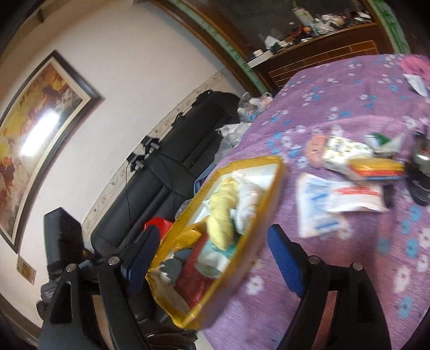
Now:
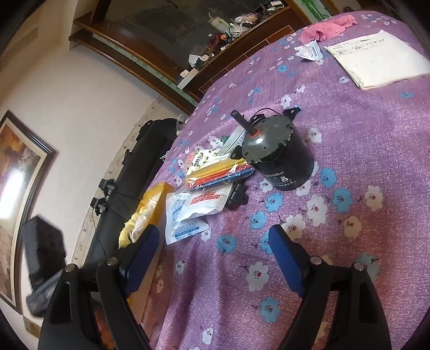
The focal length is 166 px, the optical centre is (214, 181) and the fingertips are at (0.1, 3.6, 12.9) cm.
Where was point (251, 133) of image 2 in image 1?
[422, 148]
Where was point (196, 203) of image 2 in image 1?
[353, 195]
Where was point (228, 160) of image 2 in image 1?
[386, 160]
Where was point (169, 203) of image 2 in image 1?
[301, 186]
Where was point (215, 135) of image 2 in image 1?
[341, 126]
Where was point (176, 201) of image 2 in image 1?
[309, 185]
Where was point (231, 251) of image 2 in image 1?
[385, 254]
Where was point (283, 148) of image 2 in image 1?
out of view
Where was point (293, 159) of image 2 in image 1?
out of view
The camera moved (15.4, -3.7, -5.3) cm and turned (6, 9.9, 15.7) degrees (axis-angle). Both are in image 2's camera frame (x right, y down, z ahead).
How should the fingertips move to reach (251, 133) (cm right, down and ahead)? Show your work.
In image 1: (422, 148)
Lens distortion: too large to triangulate
Depth ≈ 14.7 cm
Right of the camera ≈ 3.5 cm
Down from the camera ≈ -4.4 cm
Offset = (right, down, depth) - fingertips = (3.5, -4.4, 14.7) - (0.1, 3.6, 12.9) = (3.4, -8.0, 1.8) cm
Between the fingers? no
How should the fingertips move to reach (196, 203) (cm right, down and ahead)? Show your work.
In image 1: (353, 195)
Lens distortion: too large to triangulate
Depth ≈ 20.7 cm
Right of the camera ≈ -2.2 cm
Down from the camera ≈ 2.9 cm
Offset = (right, down, depth) - fingertips = (-2.2, 2.9, 20.7) - (0.1, 3.6, 12.9) = (-2.3, -0.7, 7.8) cm
Between the fingers? no
